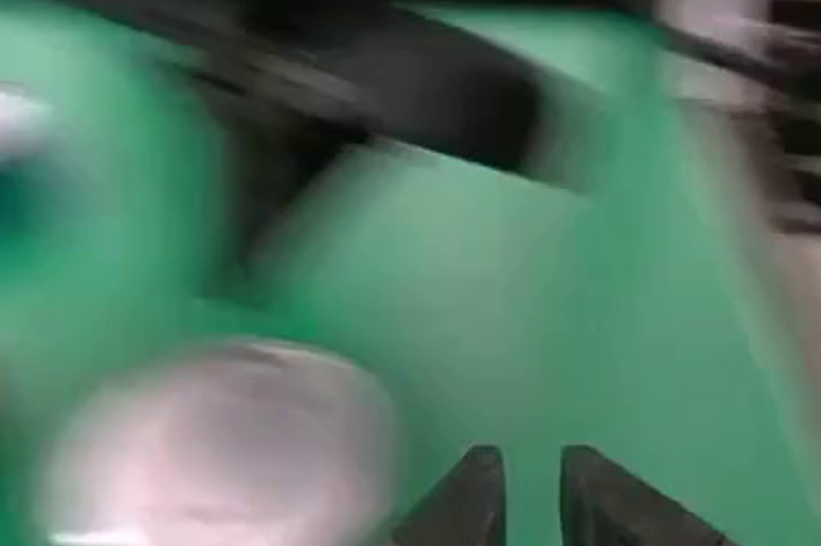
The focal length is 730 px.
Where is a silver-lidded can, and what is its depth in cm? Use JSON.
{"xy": [219, 479], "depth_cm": 22.5}
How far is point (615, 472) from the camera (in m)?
0.094
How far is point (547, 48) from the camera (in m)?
0.444
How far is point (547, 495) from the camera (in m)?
0.238
